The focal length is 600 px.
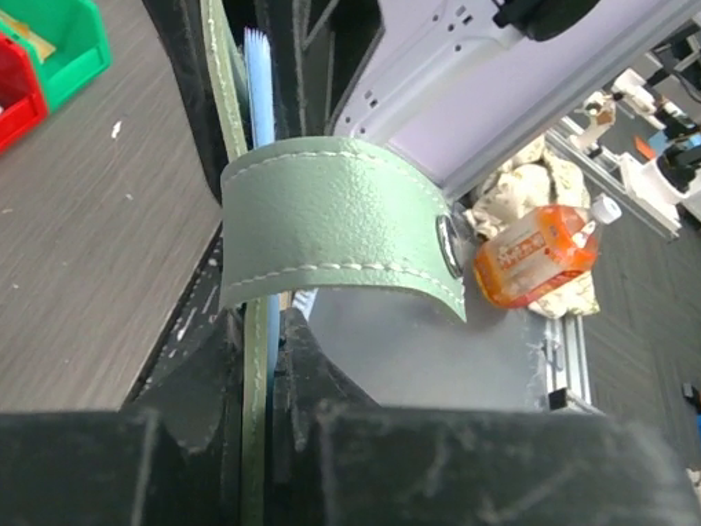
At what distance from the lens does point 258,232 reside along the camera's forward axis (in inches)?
3.19

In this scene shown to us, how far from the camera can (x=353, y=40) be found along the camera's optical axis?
17.3 cm

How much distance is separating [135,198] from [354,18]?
477 millimetres

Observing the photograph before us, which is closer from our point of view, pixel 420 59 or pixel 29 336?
pixel 29 336

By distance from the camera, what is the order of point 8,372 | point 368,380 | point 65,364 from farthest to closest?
point 368,380, point 65,364, point 8,372

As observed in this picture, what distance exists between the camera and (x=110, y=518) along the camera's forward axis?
30 millimetres

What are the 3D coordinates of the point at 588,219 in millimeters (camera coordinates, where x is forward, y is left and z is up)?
(821, -305, 58)

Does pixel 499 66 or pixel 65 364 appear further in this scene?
pixel 499 66

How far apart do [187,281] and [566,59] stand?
1.889 ft

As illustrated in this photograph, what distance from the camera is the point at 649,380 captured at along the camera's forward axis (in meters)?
3.165

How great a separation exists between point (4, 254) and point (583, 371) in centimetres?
82.0

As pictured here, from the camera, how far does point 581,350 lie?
986mm

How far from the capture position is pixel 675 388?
10.814ft

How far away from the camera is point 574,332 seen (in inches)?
39.52

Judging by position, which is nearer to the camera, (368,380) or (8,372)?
(8,372)

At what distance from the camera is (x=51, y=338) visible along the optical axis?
46.7cm

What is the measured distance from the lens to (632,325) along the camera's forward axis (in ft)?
11.126

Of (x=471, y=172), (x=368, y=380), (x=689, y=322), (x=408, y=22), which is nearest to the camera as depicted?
(x=368, y=380)

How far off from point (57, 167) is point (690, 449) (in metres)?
3.265

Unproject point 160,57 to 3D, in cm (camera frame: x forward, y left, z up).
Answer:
(72.9, 24.4, 26.5)

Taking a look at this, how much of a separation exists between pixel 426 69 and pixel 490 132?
40.8 cm

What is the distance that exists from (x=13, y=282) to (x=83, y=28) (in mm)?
298

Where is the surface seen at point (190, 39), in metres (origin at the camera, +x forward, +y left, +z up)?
(0.144, 0.040, 0.057)
